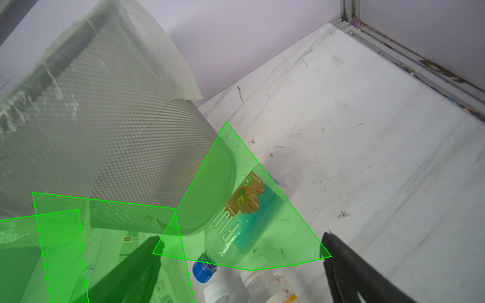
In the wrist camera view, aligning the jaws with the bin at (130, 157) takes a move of 11.1 centimetres to the left and 0.3 centimetres up.
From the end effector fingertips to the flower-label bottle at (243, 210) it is 14.4 centimetres.
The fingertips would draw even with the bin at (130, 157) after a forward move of 8.6 centimetres.
